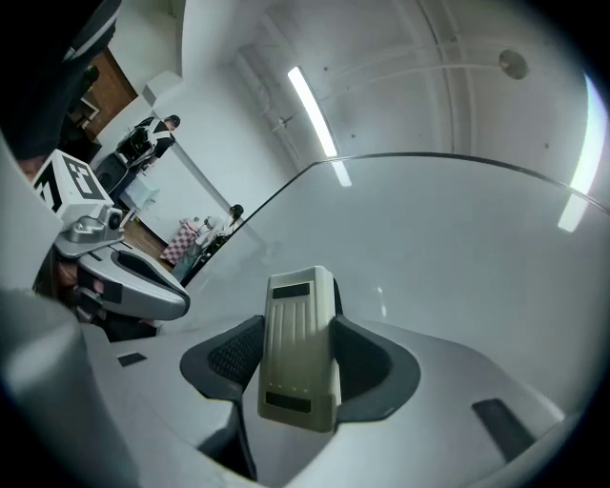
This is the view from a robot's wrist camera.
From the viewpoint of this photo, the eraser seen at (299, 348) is 8.4 cm away.
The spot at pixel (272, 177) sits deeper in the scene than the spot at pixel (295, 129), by 54.0 cm.
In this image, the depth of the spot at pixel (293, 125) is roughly 204.8 cm.
